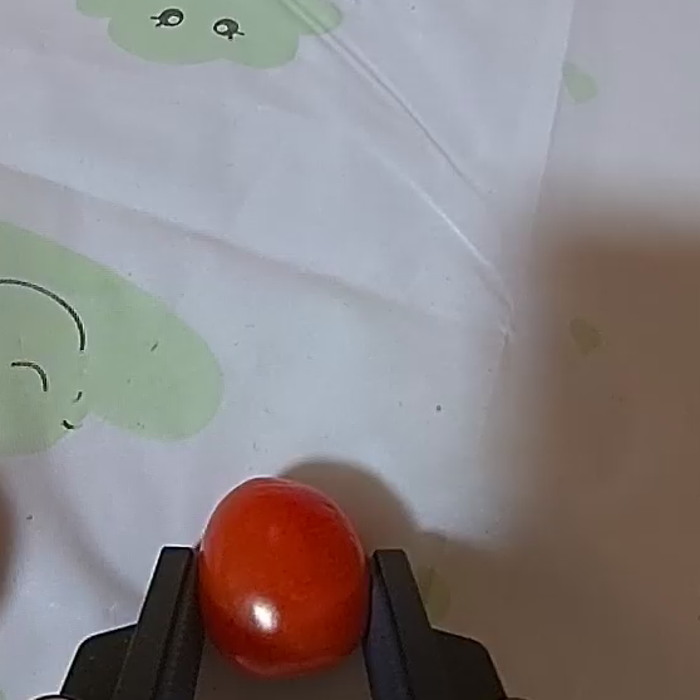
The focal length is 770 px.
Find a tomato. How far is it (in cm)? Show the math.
Location: (280, 552)
Opposite edges: (282, 479), (282, 676)
Size in pixels = 676 - 479 = 197 px
Real size ≈ 3.0 cm
Depth = focal length × real size / size in pixels = 770 × 3.0 / 197 = 11.7 cm
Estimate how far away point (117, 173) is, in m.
0.16
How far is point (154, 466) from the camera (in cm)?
13.4
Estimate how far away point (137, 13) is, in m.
0.18
